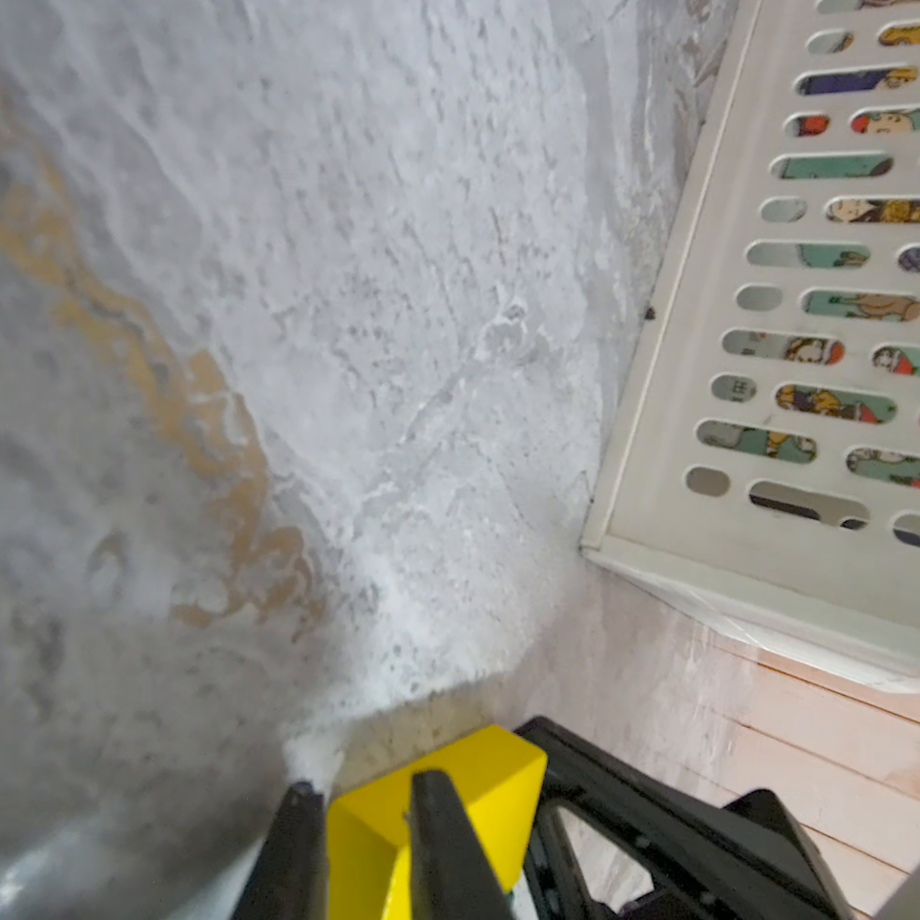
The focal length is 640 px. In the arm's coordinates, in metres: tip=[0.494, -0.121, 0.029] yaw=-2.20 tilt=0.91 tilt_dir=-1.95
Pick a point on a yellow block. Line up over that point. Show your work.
Yellow block: at (491, 763)
Where the gripper would land: (311, 761)
Gap right in the picture ~ 0.044 m
Gap up in the picture ~ -0.025 m
Picture right, in the arm's axes = (cos(yaw), sin(yaw)) = (cos(-2.20), sin(-2.20)) = (-0.589, -0.808)
Picture up, in the arm's axes = (-sin(yaw), cos(yaw)) = (0.808, -0.589)
Move = gap right * picture right + gap up * picture up = 0.044 * (-0.589, -0.808) + (-0.025) * (0.808, -0.589) = (-0.046, -0.021) m
New position = tip + move = (0.494, -0.121) + (-0.046, -0.021) = (0.448, -0.142) m
Length of the move = sqrt((-0.046)**2 + (-0.021)**2) = 0.051 m
Lined up before the move (within 0.02 m)? 0.051 >= 0.02, so no
